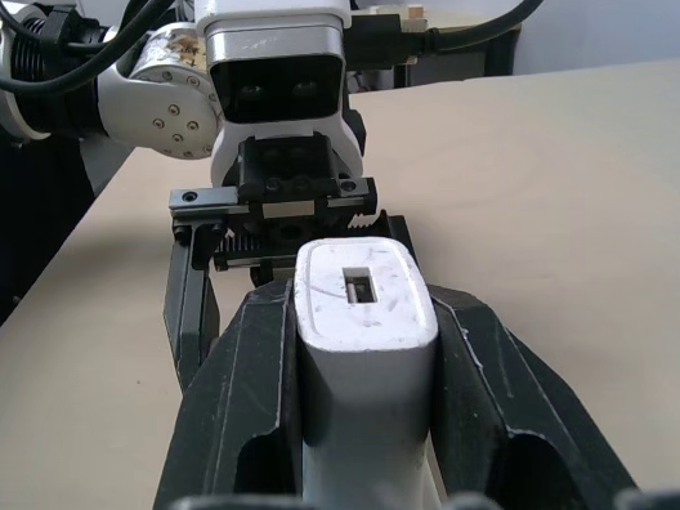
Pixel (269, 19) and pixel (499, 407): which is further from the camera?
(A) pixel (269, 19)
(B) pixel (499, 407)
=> (A) pixel (269, 19)
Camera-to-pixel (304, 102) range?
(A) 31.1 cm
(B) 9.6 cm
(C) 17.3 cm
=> (C) 17.3 cm
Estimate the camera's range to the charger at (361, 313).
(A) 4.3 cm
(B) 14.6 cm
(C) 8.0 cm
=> (C) 8.0 cm
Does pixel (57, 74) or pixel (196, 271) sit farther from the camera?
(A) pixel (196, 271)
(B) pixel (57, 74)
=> (B) pixel (57, 74)
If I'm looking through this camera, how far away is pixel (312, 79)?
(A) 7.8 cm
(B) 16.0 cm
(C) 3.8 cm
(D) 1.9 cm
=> (B) 16.0 cm
